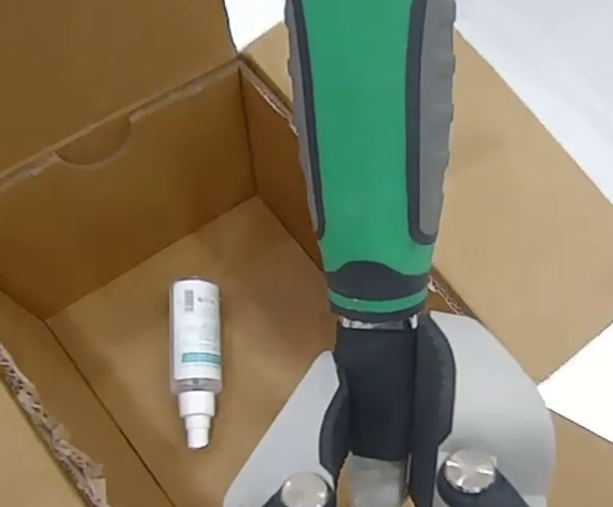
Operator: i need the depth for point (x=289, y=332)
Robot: 0.463 meters.
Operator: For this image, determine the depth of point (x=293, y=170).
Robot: 0.425 meters.
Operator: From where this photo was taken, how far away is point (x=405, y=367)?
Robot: 0.103 meters.
